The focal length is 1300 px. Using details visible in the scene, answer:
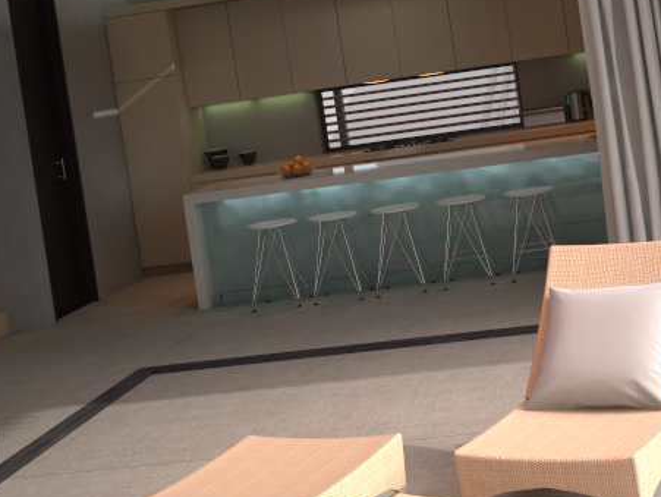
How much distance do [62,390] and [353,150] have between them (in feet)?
16.3

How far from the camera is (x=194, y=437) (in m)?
6.72

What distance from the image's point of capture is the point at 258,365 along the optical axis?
8.11 m

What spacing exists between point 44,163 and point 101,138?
92 cm

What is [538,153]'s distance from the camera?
950cm

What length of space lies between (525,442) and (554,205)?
16.7 ft

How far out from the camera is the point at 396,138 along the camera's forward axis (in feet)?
41.3

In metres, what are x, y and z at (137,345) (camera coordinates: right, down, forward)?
(-1.33, 0.65, 9.30)

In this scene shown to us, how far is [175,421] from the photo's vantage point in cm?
710

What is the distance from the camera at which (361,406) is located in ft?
22.2

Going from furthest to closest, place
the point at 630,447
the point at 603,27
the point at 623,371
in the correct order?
the point at 603,27
the point at 623,371
the point at 630,447

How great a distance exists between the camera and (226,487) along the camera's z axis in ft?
16.1

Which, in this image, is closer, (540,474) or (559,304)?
(540,474)

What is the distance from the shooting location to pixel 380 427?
6.34 meters

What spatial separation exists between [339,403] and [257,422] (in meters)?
0.43

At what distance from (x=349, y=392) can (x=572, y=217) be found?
325cm

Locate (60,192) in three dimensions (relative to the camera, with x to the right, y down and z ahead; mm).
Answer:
(-2311, -493, 11406)

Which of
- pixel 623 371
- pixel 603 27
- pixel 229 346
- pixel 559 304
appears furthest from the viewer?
pixel 229 346

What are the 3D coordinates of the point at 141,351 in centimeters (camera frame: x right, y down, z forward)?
(-127, 68, 906)

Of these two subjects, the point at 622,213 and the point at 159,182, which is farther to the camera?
the point at 159,182

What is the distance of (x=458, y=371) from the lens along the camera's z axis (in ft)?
23.4

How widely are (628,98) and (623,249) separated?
2498 millimetres

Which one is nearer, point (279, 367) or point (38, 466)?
point (38, 466)
